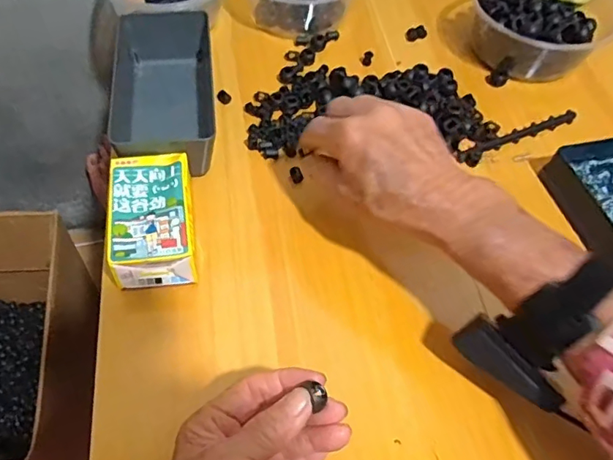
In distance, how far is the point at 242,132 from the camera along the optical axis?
0.504m

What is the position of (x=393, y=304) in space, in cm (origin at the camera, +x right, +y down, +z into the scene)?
(6.5, 5.9, 40.9)

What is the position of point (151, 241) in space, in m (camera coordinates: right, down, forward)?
(-0.117, 0.009, 0.371)

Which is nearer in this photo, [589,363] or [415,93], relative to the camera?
[589,363]

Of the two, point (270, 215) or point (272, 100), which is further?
point (272, 100)

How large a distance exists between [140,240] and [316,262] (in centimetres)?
14.3

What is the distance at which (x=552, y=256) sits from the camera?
32.2 cm

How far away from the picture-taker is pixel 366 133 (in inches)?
14.06

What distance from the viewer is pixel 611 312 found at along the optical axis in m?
0.302

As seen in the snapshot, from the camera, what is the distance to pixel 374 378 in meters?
0.375

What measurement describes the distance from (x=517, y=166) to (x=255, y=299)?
27.9 cm

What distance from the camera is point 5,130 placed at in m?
0.787

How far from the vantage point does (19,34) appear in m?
0.674

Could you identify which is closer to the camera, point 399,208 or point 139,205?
point 399,208

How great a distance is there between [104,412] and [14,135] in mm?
652

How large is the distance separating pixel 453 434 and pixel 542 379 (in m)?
0.068

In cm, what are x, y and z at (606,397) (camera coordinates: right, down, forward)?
(15.8, 9.1, 29.6)

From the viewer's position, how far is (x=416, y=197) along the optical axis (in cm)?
34.8

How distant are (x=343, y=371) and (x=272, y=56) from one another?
14.12 inches

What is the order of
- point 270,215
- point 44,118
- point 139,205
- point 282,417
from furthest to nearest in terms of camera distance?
1. point 44,118
2. point 270,215
3. point 139,205
4. point 282,417

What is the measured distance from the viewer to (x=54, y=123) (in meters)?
0.785

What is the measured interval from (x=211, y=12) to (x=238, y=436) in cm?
49.3

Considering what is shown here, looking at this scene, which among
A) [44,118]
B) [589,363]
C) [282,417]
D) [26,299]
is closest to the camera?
[282,417]
